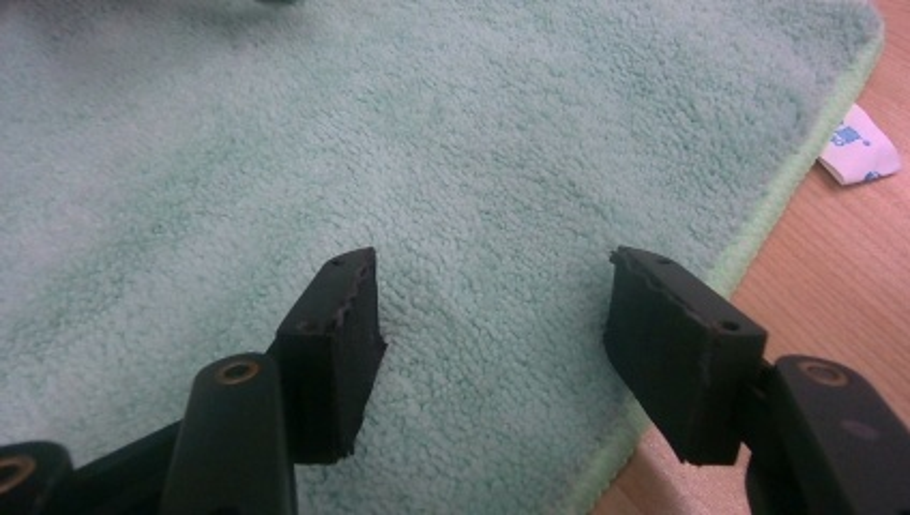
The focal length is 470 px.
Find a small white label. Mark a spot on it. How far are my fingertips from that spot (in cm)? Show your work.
Where the fingertips would meet: pixel (491, 284), depth ≈ 11.2 cm
Small white label: pixel (857, 146), depth ≈ 13.1 cm
Forward = object depth − fingertip depth = 13.1 − 11.2 = 1.9 cm
Right of the fingertips ≈ 10.5 cm
Down from the fingertips ≈ -3.8 cm
Distance = √(forward² + right² + down²) = √(1.9² + 10.5² + (-3.8)²) = 11.3 cm
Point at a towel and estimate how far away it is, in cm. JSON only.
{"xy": [430, 129], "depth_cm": 13.0}
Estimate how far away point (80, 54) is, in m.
0.153
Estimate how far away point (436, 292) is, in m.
0.101
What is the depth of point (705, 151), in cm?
11.7
